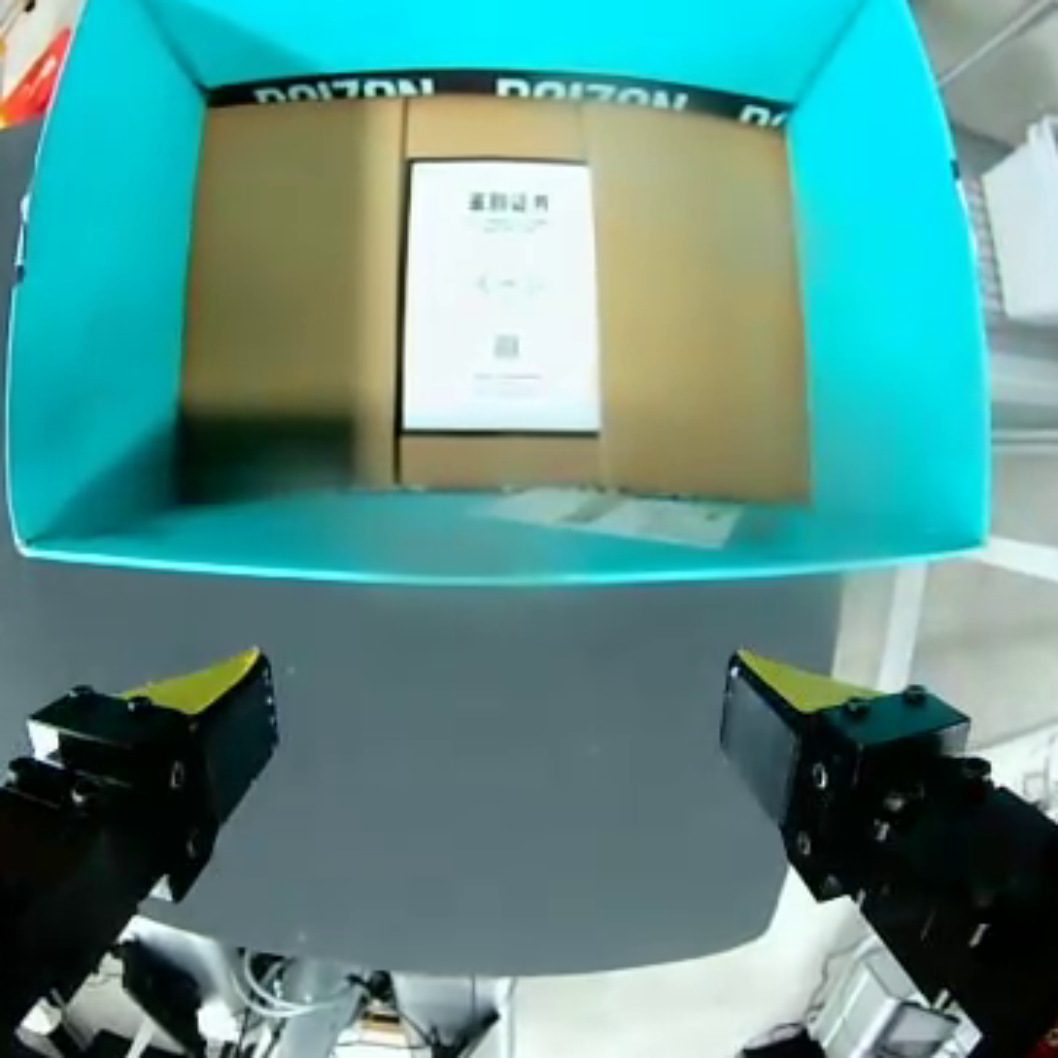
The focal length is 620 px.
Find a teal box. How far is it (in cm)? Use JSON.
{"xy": [199, 21], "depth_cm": 24.9}
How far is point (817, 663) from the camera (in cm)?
35.3
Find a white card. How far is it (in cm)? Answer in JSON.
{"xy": [496, 252], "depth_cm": 34.4}
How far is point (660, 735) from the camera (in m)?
0.35
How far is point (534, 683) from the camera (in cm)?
35.1
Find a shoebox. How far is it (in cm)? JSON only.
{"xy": [575, 295], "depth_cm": 34.5}
